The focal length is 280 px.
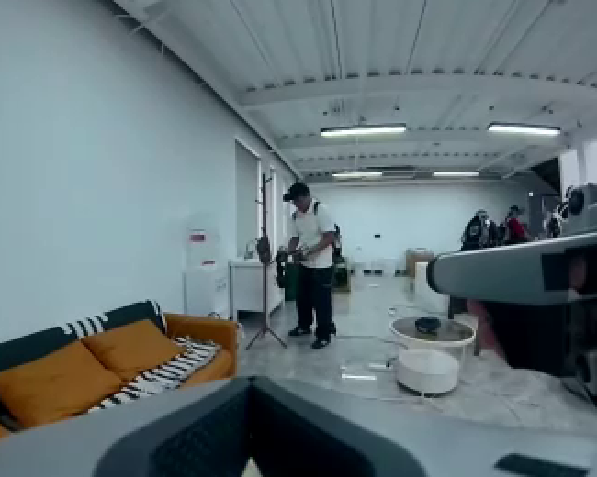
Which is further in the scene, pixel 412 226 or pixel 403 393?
pixel 412 226

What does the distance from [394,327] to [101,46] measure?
9.283 feet

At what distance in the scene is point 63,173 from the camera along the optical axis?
1.154 m

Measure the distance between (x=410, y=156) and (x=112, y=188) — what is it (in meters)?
5.437

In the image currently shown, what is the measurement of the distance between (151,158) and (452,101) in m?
3.979

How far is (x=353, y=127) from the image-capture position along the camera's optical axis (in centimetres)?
397.6

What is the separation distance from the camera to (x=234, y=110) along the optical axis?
11.600ft

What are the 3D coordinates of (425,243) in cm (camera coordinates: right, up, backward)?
(270.9, -8.5, -587.7)

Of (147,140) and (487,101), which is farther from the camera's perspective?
(487,101)

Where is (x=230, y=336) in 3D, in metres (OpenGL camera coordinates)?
(-0.434, -0.650, -1.727)

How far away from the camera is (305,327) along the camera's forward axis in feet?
10.170

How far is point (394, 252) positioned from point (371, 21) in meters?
4.615

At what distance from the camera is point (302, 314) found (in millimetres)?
3069

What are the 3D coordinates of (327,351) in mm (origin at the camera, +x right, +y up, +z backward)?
(308, -1099, -2634)

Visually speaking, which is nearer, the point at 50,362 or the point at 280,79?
the point at 50,362

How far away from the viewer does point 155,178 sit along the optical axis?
77.19 inches

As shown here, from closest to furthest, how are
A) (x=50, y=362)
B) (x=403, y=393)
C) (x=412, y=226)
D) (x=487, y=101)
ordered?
(x=50, y=362) < (x=403, y=393) < (x=487, y=101) < (x=412, y=226)

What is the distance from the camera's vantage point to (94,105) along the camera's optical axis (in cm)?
134.1

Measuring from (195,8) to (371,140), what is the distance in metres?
3.803

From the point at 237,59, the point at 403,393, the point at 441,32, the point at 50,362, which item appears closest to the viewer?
the point at 50,362

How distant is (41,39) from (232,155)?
258.9 cm

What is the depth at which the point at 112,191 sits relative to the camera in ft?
5.020

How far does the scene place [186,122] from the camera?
2.394 meters
